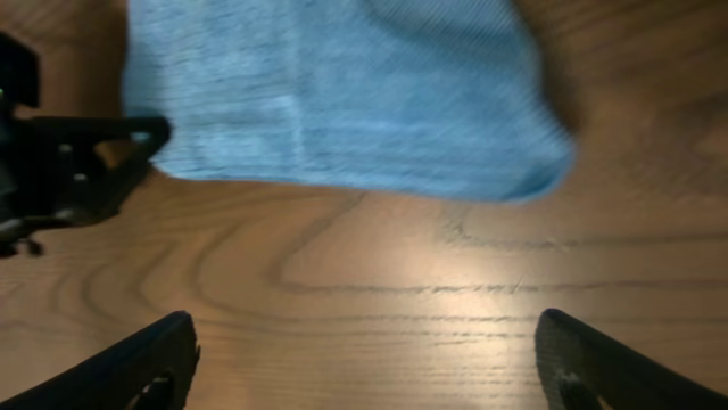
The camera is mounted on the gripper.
1. What move in the plane perpendicular to the gripper's axis makes the tool tip face the sky-blue cloth at (370, 95) head-on?
[1] 4 millimeters right, then 43 millimeters up
[2] 4 millimeters right, then 43 millimeters down
1
2. What's the range from the camera to the sky-blue cloth at (370, 95)?
[1] 89 millimeters
[2] 192 millimeters
2
